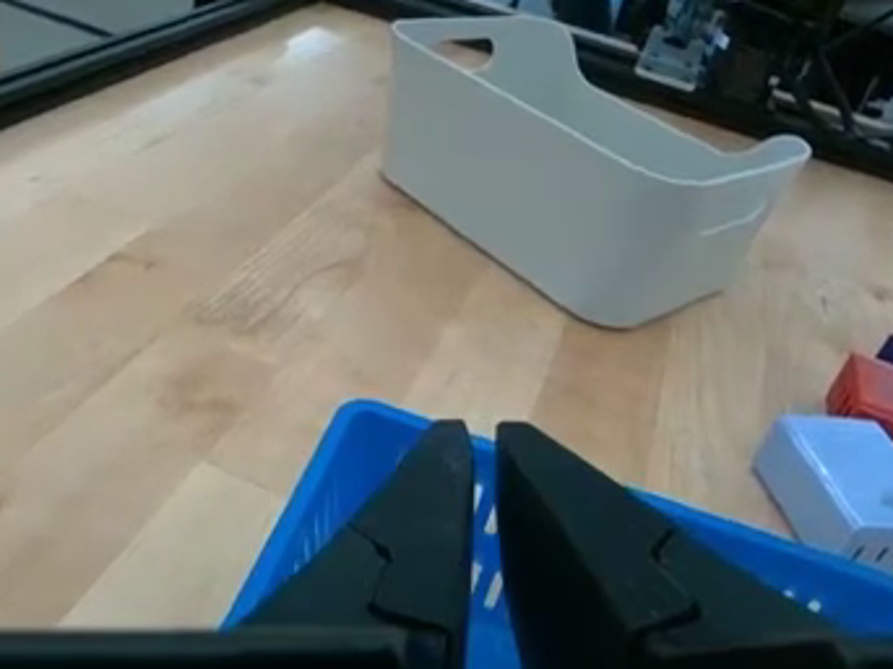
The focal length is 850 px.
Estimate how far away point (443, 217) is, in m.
0.461
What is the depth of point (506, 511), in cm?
9.5
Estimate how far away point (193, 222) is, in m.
0.407
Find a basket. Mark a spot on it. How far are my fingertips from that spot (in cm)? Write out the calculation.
Where the fingertips would meet: pixel (480, 450), depth ≈ 11.0 cm
Basket: pixel (600, 201), depth ≈ 37.4 cm
Ahead = object depth - fingertip depth = 37.4 - 11.0 = 26.4 cm
Right of the fingertips ≈ 7.8 cm
Down from the fingertips ≈ -6.4 cm
Straight-line distance = √(ahead² + right² + down²) = √(26.4² + 7.8² + (-6.4)²) = 28.3 cm
